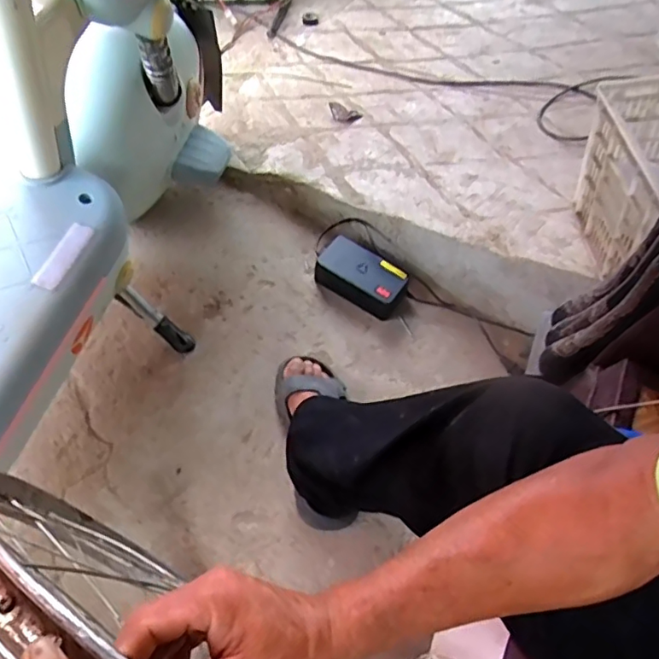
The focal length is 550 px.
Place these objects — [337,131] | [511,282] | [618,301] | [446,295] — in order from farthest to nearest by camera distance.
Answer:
[337,131] > [446,295] > [511,282] > [618,301]

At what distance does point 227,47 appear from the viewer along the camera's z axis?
56.11 inches

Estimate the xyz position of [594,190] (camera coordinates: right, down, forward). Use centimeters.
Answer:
(42.5, -22.2, 87.5)

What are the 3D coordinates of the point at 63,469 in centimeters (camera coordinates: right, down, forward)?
(-39.8, 20.9, 81.7)

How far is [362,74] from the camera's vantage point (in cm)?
131.5

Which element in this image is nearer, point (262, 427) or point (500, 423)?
point (500, 423)

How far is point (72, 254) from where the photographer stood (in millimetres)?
671

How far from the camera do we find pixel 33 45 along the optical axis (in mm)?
592

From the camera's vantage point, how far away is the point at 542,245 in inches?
36.98

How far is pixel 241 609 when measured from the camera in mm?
306

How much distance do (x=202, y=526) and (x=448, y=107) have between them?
98.6 centimetres

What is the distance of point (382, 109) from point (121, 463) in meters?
0.91

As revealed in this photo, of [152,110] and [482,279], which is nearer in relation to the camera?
[152,110]

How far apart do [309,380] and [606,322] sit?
431mm

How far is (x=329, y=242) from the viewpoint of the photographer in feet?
3.50

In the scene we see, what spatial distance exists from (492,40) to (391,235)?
2.340 feet

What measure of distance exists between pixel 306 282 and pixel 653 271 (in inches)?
23.99

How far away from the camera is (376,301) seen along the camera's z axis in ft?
3.27

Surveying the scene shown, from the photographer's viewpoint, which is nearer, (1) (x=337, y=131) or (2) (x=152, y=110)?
(2) (x=152, y=110)

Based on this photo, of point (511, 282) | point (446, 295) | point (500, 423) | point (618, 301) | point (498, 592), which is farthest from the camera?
point (446, 295)

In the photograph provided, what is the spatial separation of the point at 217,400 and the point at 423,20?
1186 millimetres

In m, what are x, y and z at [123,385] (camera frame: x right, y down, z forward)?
(-0.339, 0.092, 0.897)

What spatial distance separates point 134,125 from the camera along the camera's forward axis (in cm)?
83.7
